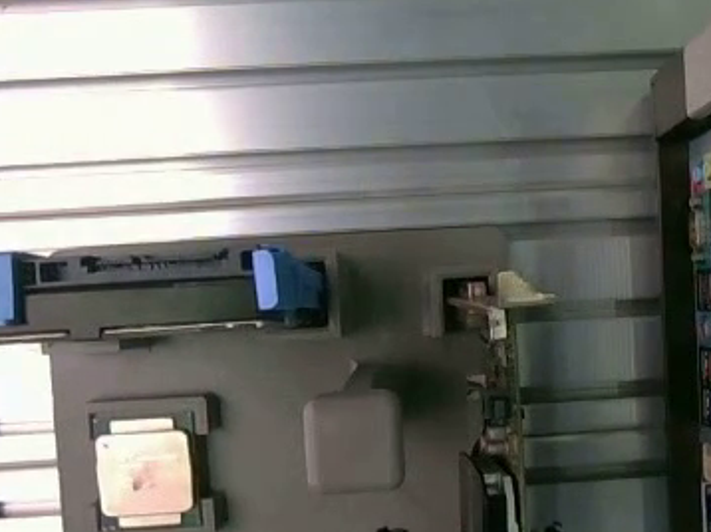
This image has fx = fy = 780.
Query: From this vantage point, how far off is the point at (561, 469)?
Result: 366 millimeters
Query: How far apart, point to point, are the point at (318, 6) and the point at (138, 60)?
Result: 88 millimeters
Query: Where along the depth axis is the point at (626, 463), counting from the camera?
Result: 364 millimeters
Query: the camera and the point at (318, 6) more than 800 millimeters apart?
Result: no
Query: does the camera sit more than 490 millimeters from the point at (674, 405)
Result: no
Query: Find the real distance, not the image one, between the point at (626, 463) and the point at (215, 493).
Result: 198 millimeters
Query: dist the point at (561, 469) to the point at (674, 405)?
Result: 62 millimeters
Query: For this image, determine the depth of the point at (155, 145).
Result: 385 millimeters
